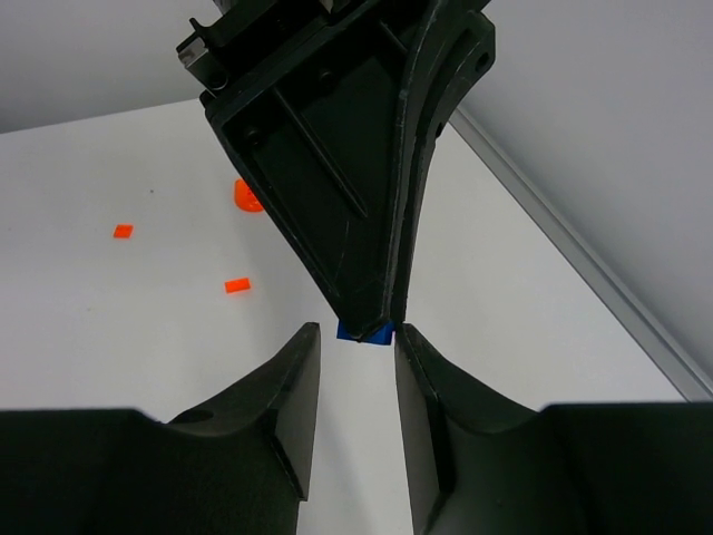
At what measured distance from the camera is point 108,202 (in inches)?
19.35

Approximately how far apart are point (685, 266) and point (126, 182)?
0.622 metres

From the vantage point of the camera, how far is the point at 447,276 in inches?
18.43

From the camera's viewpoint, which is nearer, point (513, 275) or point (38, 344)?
point (38, 344)

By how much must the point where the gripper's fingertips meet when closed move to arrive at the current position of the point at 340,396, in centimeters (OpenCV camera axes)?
(-1.9, 8.6, 23.4)

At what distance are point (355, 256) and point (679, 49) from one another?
0.436m

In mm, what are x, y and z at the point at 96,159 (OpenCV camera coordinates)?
(-327, -138, 528)

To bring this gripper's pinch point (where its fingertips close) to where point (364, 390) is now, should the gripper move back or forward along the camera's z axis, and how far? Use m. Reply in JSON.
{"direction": "forward", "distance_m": 0.239}

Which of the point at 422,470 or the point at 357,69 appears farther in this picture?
the point at 357,69

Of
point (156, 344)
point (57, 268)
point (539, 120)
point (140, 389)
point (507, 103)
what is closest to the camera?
point (140, 389)

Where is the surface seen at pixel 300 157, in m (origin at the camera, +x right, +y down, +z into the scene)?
(-0.021, -0.037, 0.140)

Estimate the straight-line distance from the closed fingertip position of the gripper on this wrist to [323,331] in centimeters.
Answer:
27.5

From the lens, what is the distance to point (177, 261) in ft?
1.482

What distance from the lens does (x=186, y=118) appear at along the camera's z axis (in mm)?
588

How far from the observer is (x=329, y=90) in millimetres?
140

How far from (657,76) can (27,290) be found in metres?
0.641

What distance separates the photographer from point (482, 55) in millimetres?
165

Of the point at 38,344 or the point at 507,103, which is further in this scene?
the point at 507,103

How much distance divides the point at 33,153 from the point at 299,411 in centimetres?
59.9

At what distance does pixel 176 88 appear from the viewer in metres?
0.661

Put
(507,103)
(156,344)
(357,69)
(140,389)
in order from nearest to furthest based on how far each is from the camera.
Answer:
(357,69), (140,389), (156,344), (507,103)

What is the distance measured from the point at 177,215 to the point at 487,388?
469 millimetres

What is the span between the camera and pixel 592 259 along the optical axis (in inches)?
20.07

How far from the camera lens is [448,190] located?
0.546m

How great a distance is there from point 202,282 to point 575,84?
18.46 inches

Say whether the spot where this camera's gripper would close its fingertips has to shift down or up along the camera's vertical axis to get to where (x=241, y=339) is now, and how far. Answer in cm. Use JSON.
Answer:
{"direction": "down", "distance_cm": 4.0}

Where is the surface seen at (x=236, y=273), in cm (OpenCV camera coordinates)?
(-13.1, 0.1, 44.9)
